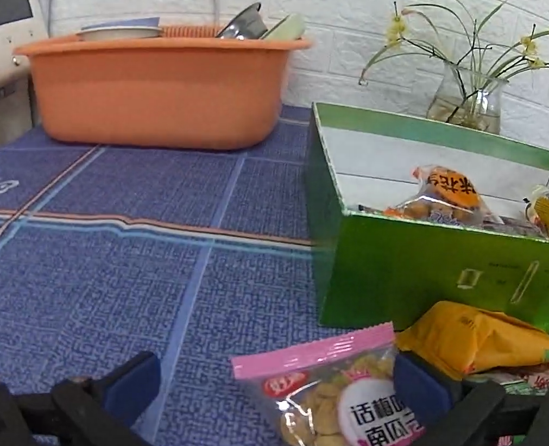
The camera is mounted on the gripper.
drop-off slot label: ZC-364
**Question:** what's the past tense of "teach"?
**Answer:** taught

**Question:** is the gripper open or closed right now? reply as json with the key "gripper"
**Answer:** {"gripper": "open"}

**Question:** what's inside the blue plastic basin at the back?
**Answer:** the basin's orange, with dishes in it

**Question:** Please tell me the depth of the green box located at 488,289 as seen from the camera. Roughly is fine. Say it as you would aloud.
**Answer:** nineteen centimetres

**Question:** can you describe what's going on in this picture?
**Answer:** a gripper is over a table with a blue patterned cloth, near a pink-topped snack packet and a yellow wrapped one. a green box with more packaged snacks sits on the right, and behind are an orange basin holding dishes and a glass vase with yellow flowers. the back wall is white brick.

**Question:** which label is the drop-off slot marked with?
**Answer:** the drop-off slot is labelled ZC-364.

